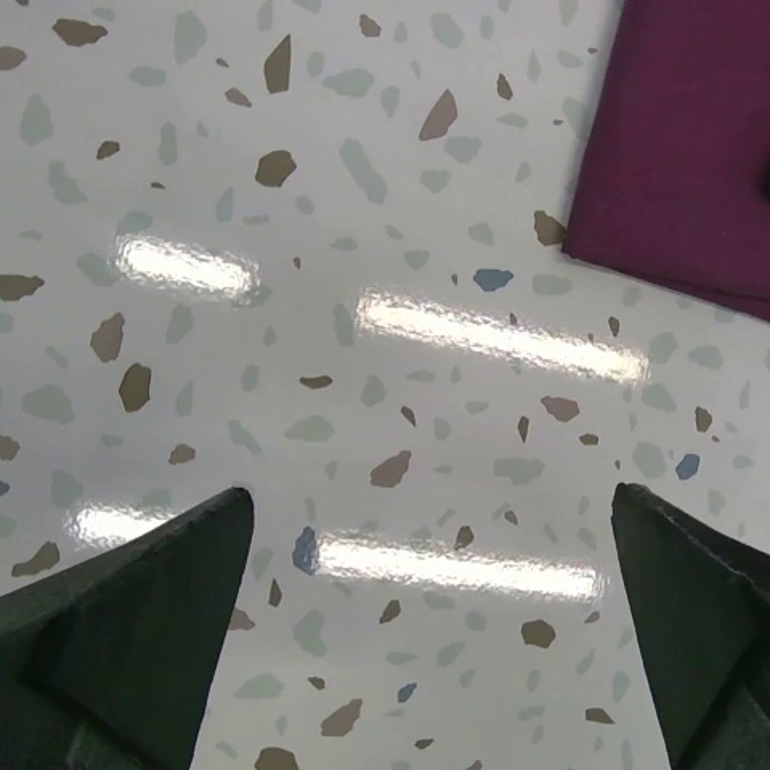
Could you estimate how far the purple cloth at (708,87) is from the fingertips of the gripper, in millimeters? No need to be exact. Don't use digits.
Two hundred sixty-eight millimetres.
